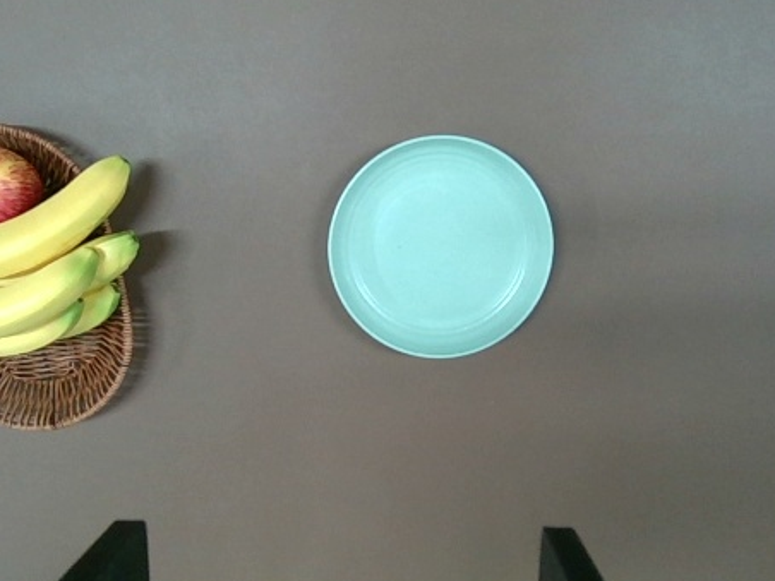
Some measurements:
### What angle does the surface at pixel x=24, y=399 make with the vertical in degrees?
About 55°

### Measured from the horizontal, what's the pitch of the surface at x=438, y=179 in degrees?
About 5°

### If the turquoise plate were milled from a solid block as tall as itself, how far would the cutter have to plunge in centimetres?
About 1.8 centimeters

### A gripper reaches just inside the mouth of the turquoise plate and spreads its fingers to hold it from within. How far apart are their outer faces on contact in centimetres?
About 18.7 centimeters

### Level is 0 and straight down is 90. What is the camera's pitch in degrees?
About 78°

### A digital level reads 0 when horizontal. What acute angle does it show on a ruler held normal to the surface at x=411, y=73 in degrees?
About 90°

